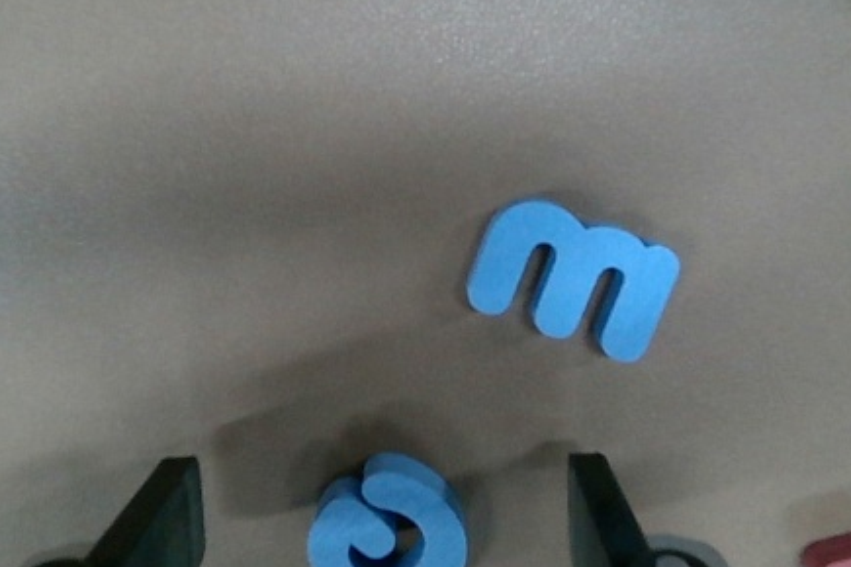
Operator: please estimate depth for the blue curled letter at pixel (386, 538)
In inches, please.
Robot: 6.0 in
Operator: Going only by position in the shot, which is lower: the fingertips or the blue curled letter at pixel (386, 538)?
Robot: the blue curled letter at pixel (386, 538)
